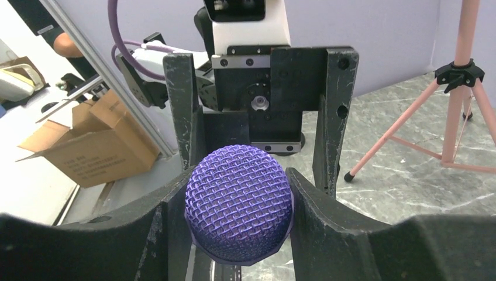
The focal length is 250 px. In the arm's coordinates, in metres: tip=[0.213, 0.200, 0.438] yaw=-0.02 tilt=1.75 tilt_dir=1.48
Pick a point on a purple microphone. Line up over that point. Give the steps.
Purple microphone: at (240, 201)
Going straight down, the gripper lands: below the picture
Error right in the picture ≈ 0.010 m
Error up in the picture ≈ -0.043 m (measured parallel to the ground, though from here the point appears above the landing spot)
Picture right, in the arm's axes = (cos(yaw), sin(yaw)) = (cos(-0.02), sin(-0.02)) = (1.000, -0.020)
Picture up, in the arm's axes = (-sin(yaw), cos(yaw)) = (0.020, 1.000)
Move = error right × picture right + error up × picture up = 0.010 × (1.000, -0.020) + (-0.043) × (0.020, 1.000) = (0.009, -0.043) m
Goal = tip + move = (0.213, 0.200) + (0.009, -0.043) = (0.222, 0.157) m
Length of the move = √(0.009² + (-0.043)²) = 0.044 m
Lined up already (within 0.02 m)? 0.044 ≥ 0.02, so no
